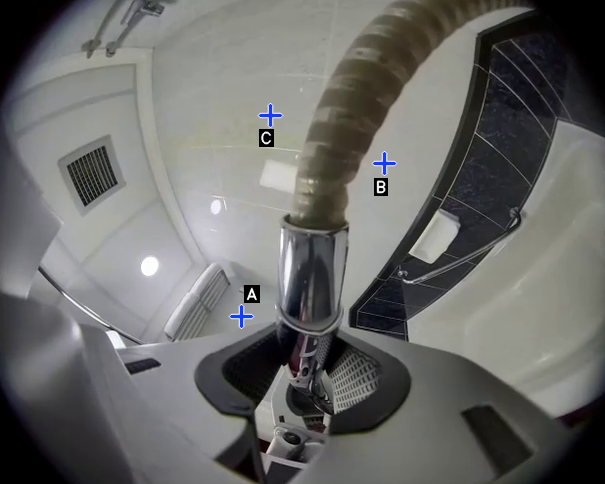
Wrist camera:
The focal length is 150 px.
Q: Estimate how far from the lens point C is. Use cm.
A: ~37.8 centimetres
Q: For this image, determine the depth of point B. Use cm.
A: ~38.7 centimetres
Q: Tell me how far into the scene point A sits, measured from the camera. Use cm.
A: ~89.2 centimetres
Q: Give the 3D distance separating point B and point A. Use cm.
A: ~111.2 centimetres
